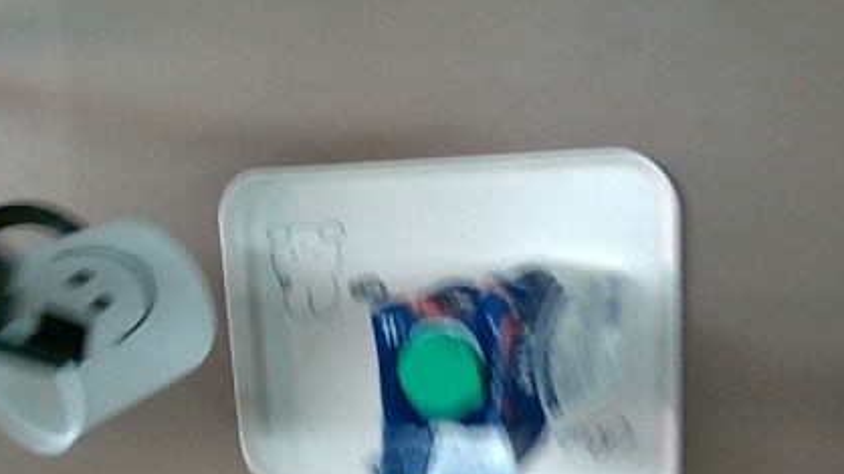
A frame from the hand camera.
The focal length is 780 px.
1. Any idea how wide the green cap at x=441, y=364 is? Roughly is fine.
3 centimetres
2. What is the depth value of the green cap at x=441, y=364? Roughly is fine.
29 centimetres
